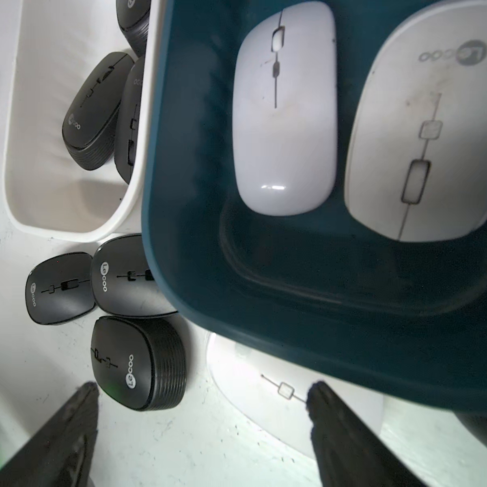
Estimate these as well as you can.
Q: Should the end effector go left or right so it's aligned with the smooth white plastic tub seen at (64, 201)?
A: left
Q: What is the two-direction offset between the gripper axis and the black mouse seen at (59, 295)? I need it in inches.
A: left 5.2; down 2.4
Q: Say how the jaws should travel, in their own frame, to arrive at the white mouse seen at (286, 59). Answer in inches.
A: right 1.7; up 4.1; forward 4.2
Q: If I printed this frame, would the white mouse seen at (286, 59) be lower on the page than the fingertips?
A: No
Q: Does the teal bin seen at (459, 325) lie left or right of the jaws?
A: right
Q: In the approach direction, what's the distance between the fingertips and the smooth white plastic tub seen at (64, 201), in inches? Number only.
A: 7.1
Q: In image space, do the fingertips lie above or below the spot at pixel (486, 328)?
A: Below
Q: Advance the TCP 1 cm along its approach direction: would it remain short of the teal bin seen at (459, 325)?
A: Yes
